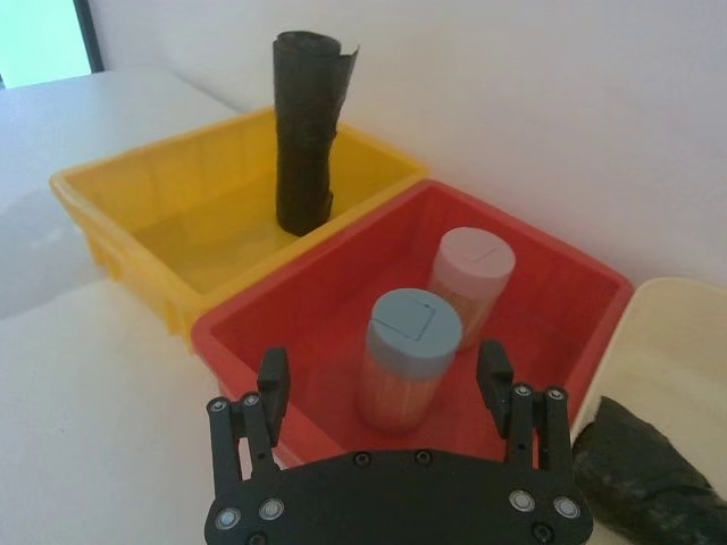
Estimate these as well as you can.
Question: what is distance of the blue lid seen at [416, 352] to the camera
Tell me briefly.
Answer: 220 millimetres from the camera.

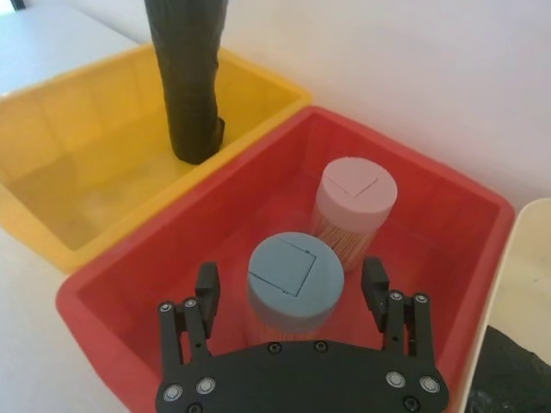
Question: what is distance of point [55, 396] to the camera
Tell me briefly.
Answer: 199 millimetres from the camera.

